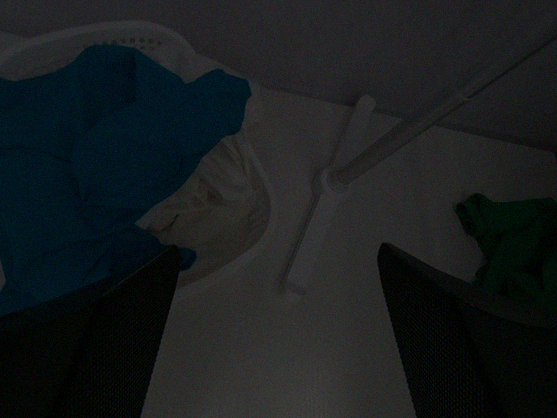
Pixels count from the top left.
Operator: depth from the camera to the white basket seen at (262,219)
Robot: Approximately 41.0 cm
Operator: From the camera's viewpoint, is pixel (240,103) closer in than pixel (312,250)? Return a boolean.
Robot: True
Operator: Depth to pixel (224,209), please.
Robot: Approximately 42.2 cm
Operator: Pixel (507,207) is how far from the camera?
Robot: Approximately 54.8 cm
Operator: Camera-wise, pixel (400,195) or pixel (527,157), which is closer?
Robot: Pixel (400,195)
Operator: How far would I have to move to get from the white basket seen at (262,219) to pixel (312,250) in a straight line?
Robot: Approximately 9.5 cm
